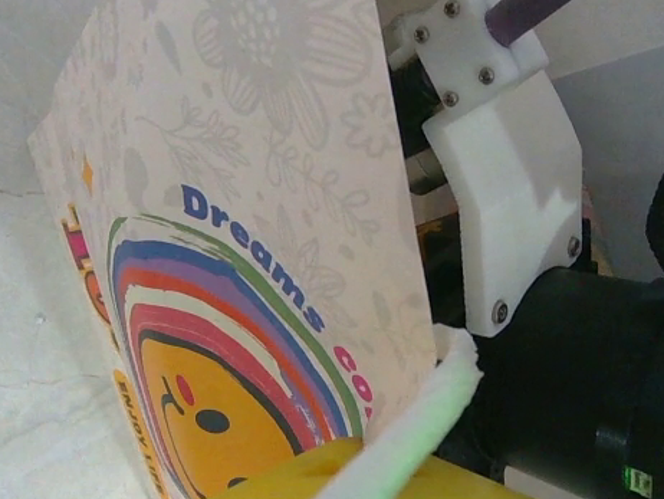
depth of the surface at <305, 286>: 11 centimetres
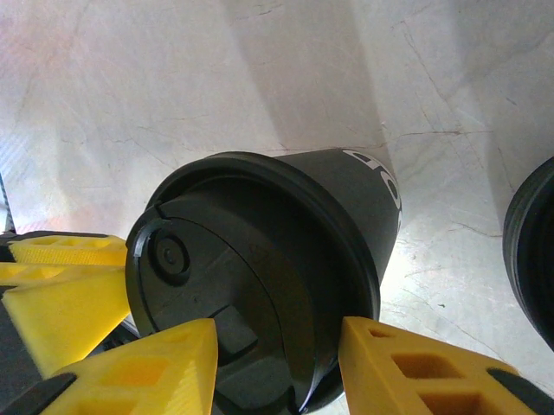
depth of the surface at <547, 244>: 10 centimetres
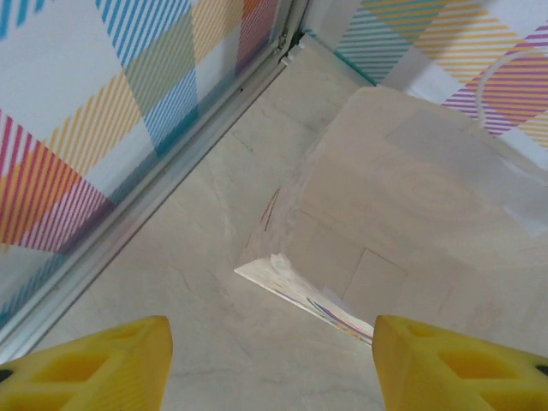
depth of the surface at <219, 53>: 42 centimetres
